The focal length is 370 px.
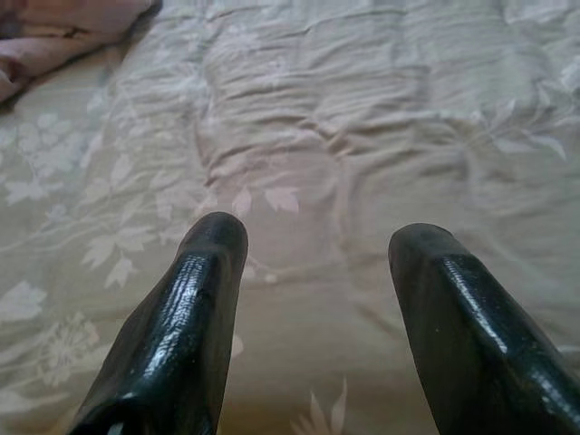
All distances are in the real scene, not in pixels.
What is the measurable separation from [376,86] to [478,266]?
426 mm

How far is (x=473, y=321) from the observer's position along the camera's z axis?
0.06 metres

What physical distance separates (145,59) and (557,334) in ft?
1.99

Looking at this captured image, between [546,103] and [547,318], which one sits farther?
[546,103]

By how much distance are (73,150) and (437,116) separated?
1.455 ft

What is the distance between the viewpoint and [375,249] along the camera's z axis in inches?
13.03

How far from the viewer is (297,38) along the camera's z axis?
53.3 cm

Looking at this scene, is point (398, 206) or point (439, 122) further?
point (439, 122)

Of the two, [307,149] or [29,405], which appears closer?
[29,405]

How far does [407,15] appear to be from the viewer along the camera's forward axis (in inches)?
20.82

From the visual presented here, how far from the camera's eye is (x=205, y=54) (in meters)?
0.54

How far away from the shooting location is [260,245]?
34.8cm

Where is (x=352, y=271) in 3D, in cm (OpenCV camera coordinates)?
(5.5, 4.7, 32.3)

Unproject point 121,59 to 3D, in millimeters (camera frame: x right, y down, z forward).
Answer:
(-261, -246, 562)

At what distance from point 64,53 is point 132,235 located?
0.37m

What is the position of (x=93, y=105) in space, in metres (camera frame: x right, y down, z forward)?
(-0.274, -0.157, 0.506)

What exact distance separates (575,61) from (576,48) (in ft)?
0.09

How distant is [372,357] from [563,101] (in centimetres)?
34.4

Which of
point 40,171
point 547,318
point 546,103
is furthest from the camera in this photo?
point 40,171

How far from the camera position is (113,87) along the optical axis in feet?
1.72

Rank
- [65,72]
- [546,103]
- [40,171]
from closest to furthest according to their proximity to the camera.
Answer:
[546,103], [40,171], [65,72]

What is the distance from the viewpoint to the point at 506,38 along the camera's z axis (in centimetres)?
47.0

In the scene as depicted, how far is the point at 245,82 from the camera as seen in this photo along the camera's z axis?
0.49 meters
